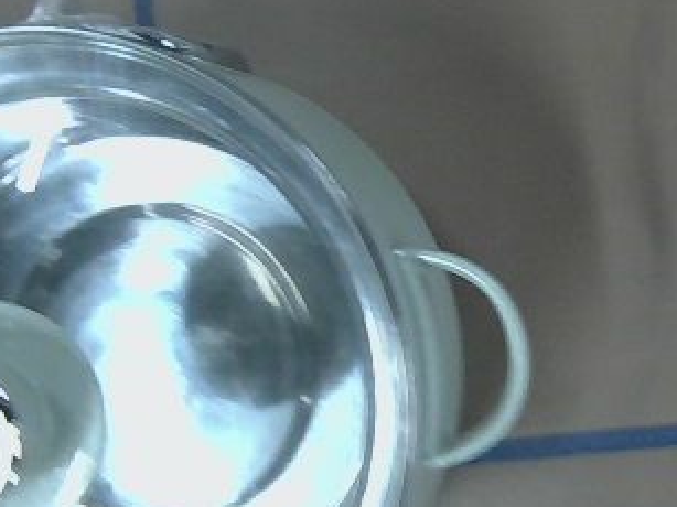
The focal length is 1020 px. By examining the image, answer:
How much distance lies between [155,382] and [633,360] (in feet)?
0.664

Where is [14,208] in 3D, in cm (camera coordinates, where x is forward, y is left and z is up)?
(43.1, 13.1, 1.8)

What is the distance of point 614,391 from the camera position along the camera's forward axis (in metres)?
0.430

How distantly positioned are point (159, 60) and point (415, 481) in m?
0.159

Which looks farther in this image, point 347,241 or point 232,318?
point 232,318

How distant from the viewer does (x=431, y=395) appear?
0.332 metres

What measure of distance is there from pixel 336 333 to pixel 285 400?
3.5 cm

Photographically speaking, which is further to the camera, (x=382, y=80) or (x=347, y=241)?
(x=382, y=80)

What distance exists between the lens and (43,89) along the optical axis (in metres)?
0.362

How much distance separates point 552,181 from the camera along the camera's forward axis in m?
0.433

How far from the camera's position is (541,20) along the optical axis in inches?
17.03

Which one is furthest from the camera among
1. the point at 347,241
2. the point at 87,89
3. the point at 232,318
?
the point at 232,318

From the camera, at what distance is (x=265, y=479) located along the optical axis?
42.0 centimetres

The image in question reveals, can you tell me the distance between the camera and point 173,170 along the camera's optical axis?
40.9 centimetres

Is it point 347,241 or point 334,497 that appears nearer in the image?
point 347,241

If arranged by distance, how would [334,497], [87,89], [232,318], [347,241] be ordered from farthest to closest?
[232,318]
[334,497]
[87,89]
[347,241]

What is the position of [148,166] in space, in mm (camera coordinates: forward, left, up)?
(411, 74, 34)

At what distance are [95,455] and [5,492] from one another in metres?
0.032

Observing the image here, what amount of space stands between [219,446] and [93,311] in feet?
0.252

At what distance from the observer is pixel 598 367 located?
0.431 meters

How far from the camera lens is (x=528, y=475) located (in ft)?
1.439

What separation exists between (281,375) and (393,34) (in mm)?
156

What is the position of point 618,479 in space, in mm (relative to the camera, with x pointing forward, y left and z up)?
(430, -121, -98)
